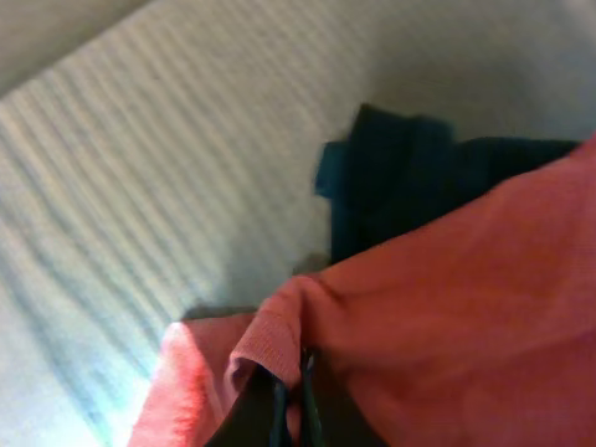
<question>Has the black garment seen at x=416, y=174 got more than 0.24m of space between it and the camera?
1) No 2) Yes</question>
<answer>1</answer>
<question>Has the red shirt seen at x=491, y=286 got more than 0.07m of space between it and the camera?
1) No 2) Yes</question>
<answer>2</answer>
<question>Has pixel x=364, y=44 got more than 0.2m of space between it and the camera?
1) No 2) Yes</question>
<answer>1</answer>
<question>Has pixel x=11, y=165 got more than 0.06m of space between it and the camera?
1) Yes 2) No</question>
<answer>1</answer>
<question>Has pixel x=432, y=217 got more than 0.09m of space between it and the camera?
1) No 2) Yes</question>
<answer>2</answer>
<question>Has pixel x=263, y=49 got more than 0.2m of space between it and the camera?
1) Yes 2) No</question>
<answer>2</answer>
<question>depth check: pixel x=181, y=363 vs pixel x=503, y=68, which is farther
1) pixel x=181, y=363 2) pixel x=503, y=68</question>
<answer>2</answer>
